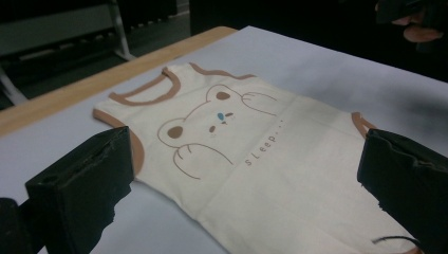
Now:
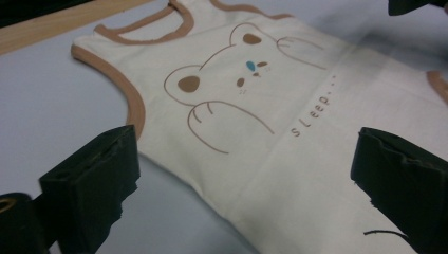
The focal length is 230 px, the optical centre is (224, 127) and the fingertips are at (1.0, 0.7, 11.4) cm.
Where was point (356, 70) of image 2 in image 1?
[299, 115]
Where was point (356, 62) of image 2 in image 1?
[300, 109]
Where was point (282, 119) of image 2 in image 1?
[239, 153]
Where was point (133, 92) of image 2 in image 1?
[136, 140]
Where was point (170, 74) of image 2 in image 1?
[162, 126]
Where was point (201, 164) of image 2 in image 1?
[181, 187]
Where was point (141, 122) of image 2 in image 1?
[141, 161]
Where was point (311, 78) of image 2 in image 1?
[264, 123]
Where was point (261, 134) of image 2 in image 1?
[223, 165]
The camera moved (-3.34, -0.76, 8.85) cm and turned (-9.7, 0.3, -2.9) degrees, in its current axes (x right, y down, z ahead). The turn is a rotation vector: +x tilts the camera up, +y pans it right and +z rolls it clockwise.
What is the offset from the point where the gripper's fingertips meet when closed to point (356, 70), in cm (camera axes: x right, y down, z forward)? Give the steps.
In image 1: (299, 115)
Lens distortion: small
Without the rotation = (299, 115) rotated by (9.7, -0.3, 2.9) degrees = (301, 79)
Parallax in x = 301 - 356 = -55 px
Pixels from centre = 301 - 224 = 77 px
Depth = (focal length * move right - pixels from centre * move ahead) / parallax = (230 * (-3.34) - 77 * 8.85) / (-55) = (-768.2 - 681.45) / (-55) = -1449.65 / (-55) = 26.4 cm
Right of the camera ≈ 15.3 cm
Down from the camera ≈ -6.6 cm
From the fingertips = (right, down, depth) - fingertips = (15.3, -6.6, 26.4) - (1.0, 0.7, 11.4) = (14.3, -7.3, 15.0) cm
Would closing now pinch that exact spot? no
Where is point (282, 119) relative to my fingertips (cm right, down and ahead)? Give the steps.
In image 1: (239, 153)
Lens distortion: small
Without the rotation = (239, 153) rotated by (9.7, -0.3, 2.9) degrees = (237, 115)
Parallax in x = 237 - 282 = -45 px
Pixels from centre = 237 - 224 = 13 px
Depth = (focal length * move right - pixels from centre * move ahead) / parallax = (230 * (-3.34) - 13 * 8.85) / (-45) = (-768.2 - 115.05) / (-45) = -883.25 / (-45) = 19.6 cm
Right of the camera = (x - centre x) * depth / focal length = (282 - 224) * 19.6 / 230 = 4.9 cm
Down from the camera = (y - centre y) * depth / focal length = (119 - 127) * 19.6 / 230 = -0.7 cm
From the fingertips = (right, down, depth) - fingertips = (4.9, -0.7, 19.6) - (1.0, 0.7, 11.4) = (3.9, -1.4, 8.2) cm
Would closing now pinch that exact spot? no
